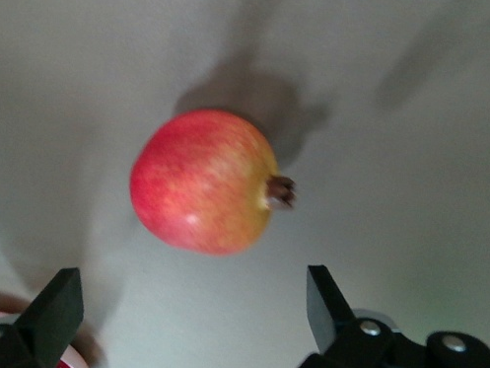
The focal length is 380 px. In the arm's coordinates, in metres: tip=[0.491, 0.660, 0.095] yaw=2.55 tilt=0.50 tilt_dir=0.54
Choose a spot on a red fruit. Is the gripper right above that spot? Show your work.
Red fruit: at (208, 183)
Going straight down, the gripper lands at: (205, 243)
Gap right in the image ≈ 0.000 m
Gap up in the image ≈ 0.029 m
Image right, in the arm's axes = (cos(yaw), sin(yaw)) = (cos(2.55), sin(2.55)) = (-0.830, 0.558)
Image up, in the arm's axes = (-sin(yaw), cos(yaw)) = (-0.558, -0.830)
Move = gap right * image right + gap up * image up = 0.000 * (-0.830, 0.558) + 0.029 * (-0.558, -0.830) = (-0.016, -0.024) m
Goal = tip + move = (0.491, 0.660) + (-0.016, -0.024) = (0.475, 0.636) m
Length of the move = sqrt((-0.016)^2 + (-0.024)^2) = 0.029 m
Lined up (within 0.02 m)? 0.029 >= 0.02, so no
